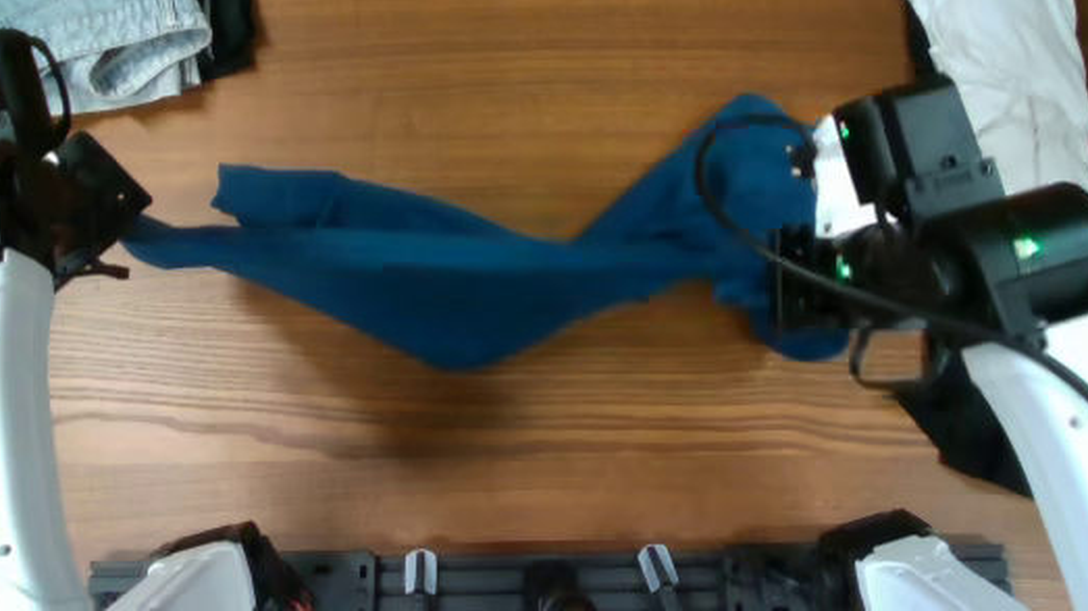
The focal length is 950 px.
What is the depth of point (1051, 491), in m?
0.42
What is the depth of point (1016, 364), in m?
0.41
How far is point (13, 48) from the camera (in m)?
0.53
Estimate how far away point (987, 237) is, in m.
0.42
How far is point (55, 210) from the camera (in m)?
0.49
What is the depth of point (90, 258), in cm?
63.0
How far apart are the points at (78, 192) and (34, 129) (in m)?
0.05
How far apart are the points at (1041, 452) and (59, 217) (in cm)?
48.6
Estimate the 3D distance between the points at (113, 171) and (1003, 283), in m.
0.53
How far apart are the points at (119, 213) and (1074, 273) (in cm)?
55.2
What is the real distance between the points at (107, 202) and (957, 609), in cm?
59.6
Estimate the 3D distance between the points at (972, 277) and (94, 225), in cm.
50.4
